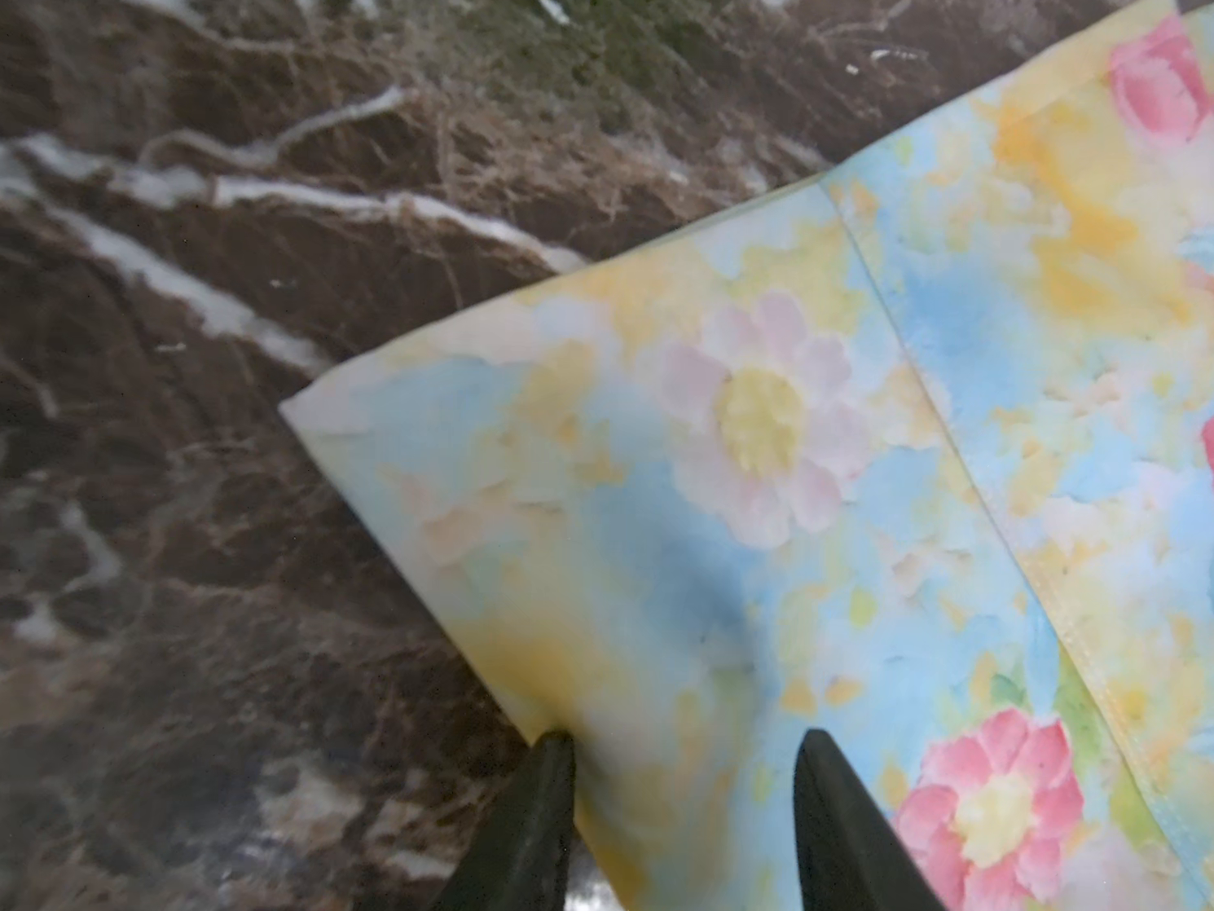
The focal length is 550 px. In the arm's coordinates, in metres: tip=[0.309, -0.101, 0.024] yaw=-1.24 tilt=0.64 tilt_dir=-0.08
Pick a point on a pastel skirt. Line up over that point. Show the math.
Pastel skirt: at (880, 490)
Where the gripper would land: (656, 743)
Offset right in the image ≈ 0.049 m
Offset up in the image ≈ 0.045 m
Image right, in the arm's axes = (cos(yaw), sin(yaw)) = (cos(-1.24), sin(-1.24)) = (0.325, -0.946)
Image up, in the arm's axes = (-sin(yaw), cos(yaw)) = (0.946, 0.325)
Move = offset right × image right + offset up × image up = 0.049 × (0.325, -0.946) + 0.045 × (0.946, 0.325) = (0.058, -0.032) m
Target = tip + move = (0.309, -0.101) + (0.058, -0.032) = (0.367, -0.133) m
Length of the move = √(0.058² + (-0.032)²) = 0.066 m
Lined up before moving (within 0.02 m)? 0.066 ≥ 0.02, so no
